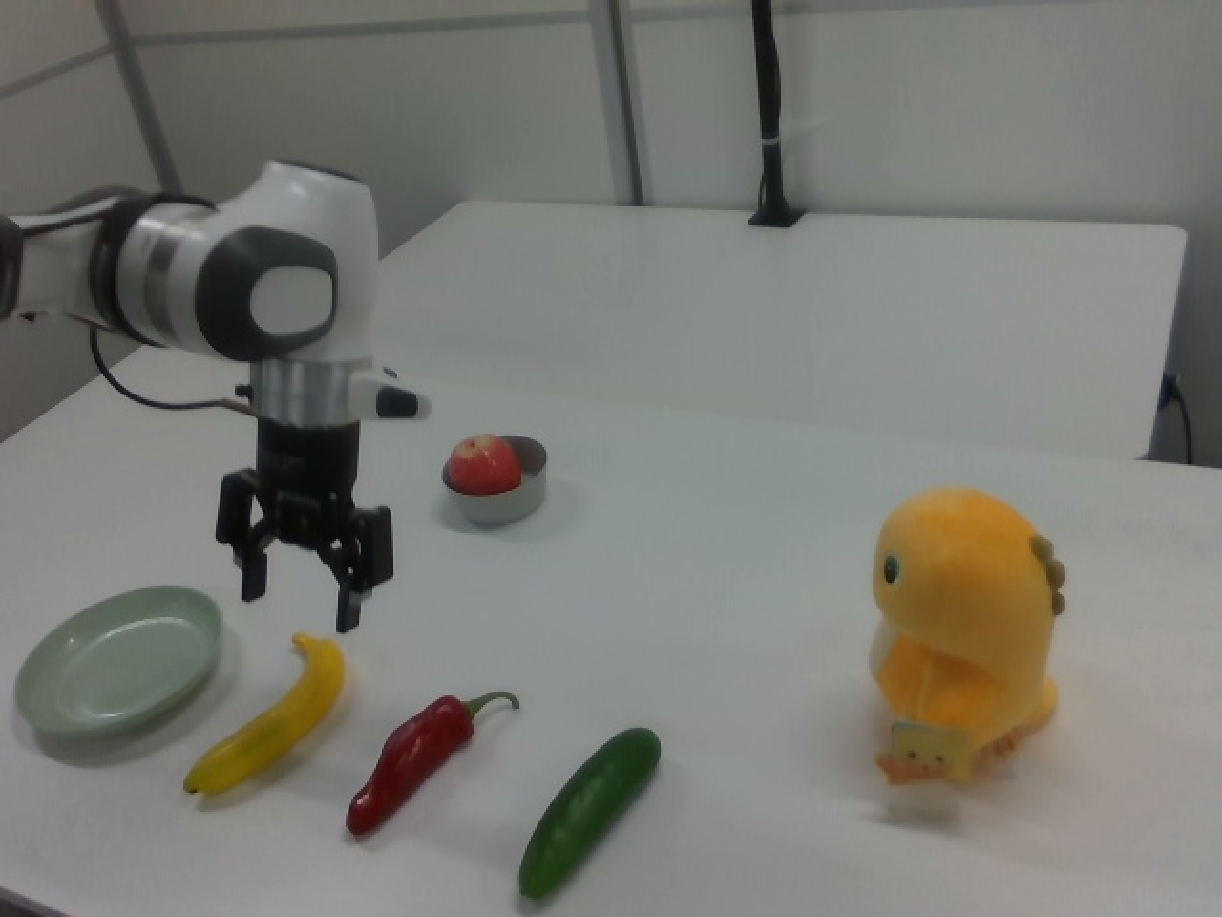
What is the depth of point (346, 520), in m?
0.881
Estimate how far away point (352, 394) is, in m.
0.846
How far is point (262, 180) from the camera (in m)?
0.790
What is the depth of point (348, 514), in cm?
87.9
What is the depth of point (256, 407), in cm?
84.5
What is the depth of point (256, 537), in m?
0.906
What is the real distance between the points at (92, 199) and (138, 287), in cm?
9.3
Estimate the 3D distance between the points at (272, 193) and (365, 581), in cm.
29.1
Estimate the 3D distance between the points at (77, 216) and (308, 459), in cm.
22.4
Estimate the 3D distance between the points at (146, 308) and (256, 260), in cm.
8.2
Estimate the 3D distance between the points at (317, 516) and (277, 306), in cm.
19.5
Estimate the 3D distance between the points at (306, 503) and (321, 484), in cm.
3.2
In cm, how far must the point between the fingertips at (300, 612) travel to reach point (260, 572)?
4.9
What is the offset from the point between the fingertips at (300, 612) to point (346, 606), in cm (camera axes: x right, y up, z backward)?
4.4, 0.9, 3.1
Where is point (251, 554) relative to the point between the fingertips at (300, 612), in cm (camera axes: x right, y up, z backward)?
-3.9, 4.6, 0.1
